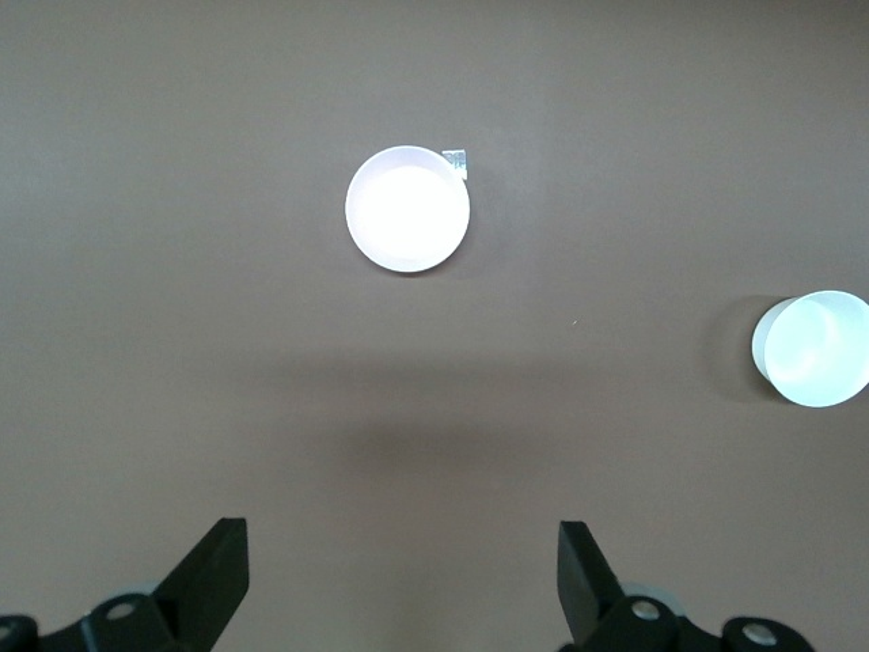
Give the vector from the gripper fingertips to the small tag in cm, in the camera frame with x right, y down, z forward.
(2.9, -23.9, 36.8)

